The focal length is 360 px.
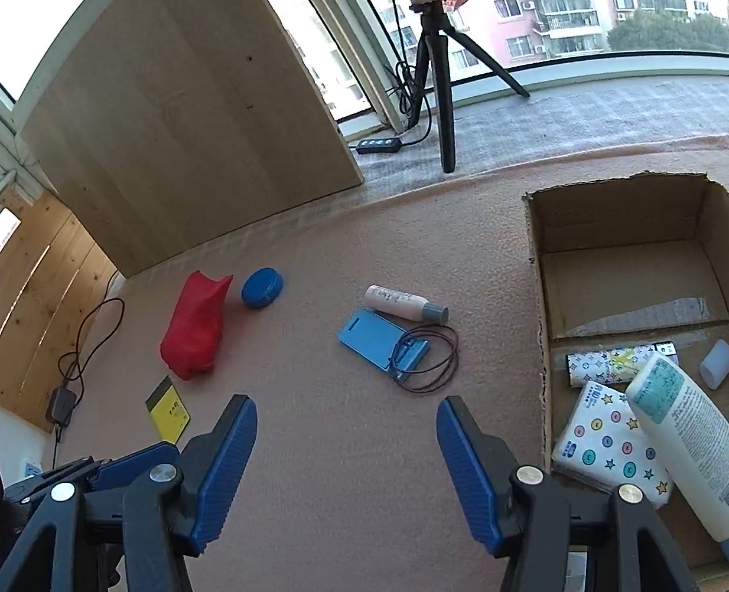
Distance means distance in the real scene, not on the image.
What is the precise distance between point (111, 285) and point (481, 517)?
2.723 feet

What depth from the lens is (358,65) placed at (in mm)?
404

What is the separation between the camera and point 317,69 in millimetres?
453

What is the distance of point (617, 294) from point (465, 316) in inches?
4.65

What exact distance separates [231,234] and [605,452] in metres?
0.517

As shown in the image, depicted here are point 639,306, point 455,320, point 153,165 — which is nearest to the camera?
point 639,306

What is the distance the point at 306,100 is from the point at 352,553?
426 millimetres

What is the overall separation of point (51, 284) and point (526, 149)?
2.739 feet

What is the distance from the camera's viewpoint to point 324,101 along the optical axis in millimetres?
366

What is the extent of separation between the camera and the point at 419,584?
16.7 centimetres

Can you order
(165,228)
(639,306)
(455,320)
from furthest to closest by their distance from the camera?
(165,228) → (455,320) → (639,306)

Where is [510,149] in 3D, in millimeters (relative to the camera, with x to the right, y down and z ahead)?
(163, -164, 359)

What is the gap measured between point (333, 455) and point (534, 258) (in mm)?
190

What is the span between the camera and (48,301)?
1.700 ft

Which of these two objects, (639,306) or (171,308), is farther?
(171,308)

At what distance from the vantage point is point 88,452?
1.232 feet

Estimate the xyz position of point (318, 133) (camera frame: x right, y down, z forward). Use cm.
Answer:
(-5.1, -18.9, 39.1)

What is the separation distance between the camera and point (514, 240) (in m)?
0.285

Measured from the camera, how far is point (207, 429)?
1.016 feet

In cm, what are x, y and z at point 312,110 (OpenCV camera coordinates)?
(-5.7, -21.0, 37.1)

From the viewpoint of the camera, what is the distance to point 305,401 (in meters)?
0.285

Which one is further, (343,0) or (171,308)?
(171,308)
